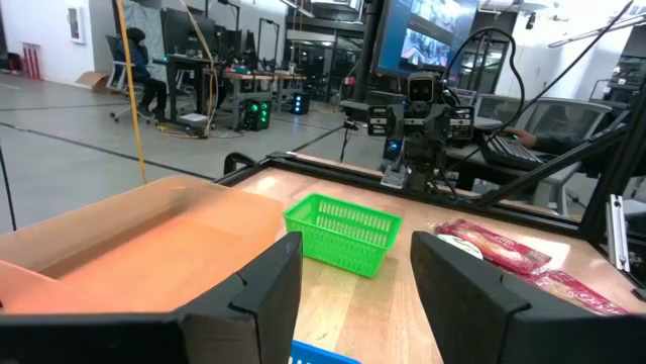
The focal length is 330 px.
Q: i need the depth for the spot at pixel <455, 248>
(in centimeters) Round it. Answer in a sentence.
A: The spot at pixel <455, 248> appears at a camera distance of 9 centimeters.
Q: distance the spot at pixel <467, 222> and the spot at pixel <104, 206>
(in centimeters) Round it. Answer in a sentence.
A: The estimated distance from the spot at pixel <104, 206> to the spot at pixel <467, 222> is 59 centimeters.
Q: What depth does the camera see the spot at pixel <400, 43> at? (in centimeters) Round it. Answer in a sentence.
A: The camera sees the spot at pixel <400, 43> at a depth of 115 centimeters.
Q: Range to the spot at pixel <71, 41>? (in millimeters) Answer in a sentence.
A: In camera coordinates, the spot at pixel <71, 41> has a depth of 5160 millimeters.
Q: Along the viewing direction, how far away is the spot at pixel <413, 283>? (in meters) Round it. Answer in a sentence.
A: The spot at pixel <413, 283> lies at roughly 0.44 meters from the camera.
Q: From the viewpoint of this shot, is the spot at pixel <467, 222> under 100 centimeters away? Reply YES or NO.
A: YES
